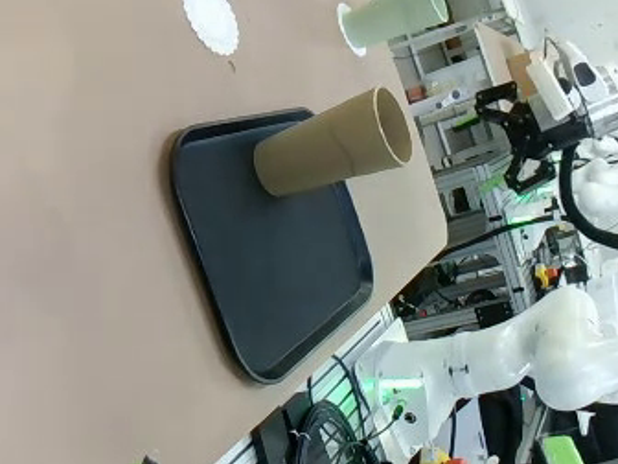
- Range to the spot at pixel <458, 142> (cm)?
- 302.6 cm
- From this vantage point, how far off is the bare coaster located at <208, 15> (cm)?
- 72.3 cm
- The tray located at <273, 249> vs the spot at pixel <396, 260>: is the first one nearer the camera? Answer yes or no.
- yes
